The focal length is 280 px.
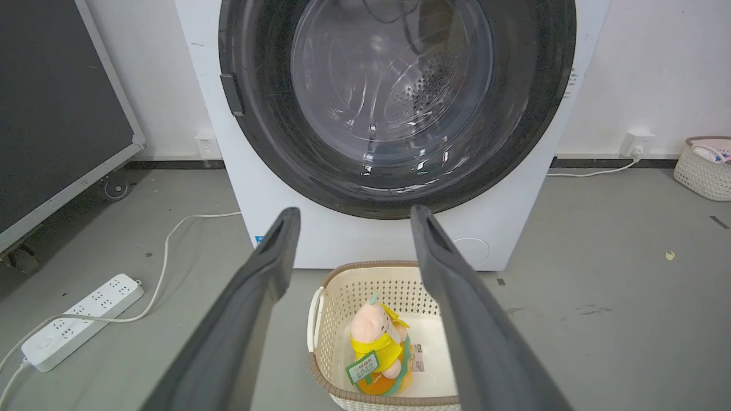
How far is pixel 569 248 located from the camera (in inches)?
30.32

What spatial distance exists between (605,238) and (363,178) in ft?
2.56

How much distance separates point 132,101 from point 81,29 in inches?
11.02

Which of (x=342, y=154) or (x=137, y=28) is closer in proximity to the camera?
(x=342, y=154)

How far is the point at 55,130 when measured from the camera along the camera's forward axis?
2.489 feet

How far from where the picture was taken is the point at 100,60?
2.887 feet

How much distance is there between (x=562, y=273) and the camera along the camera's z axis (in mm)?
699

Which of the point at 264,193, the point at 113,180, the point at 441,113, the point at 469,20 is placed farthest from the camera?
the point at 113,180

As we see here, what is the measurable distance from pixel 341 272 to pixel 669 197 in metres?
1.20

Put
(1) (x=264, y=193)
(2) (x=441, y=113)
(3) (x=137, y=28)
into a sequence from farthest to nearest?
(3) (x=137, y=28)
(1) (x=264, y=193)
(2) (x=441, y=113)

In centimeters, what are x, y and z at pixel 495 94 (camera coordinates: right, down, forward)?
(20.0, -15.5, 40.9)

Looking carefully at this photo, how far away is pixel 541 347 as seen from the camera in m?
0.56

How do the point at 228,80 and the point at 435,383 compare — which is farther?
the point at 435,383

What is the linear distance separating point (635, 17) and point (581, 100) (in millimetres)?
269

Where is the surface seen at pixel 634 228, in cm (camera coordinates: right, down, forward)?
(83.7, 9.0, 81.4)

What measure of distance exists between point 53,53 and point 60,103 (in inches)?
5.42

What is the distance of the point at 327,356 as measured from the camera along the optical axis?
0.47 m

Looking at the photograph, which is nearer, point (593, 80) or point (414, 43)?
point (414, 43)

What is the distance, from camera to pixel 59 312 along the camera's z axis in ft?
2.15

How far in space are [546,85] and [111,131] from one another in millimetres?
1255

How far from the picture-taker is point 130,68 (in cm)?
96.4

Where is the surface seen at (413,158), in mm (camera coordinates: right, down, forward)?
(96, -74, 515)

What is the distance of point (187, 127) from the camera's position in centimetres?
109.6
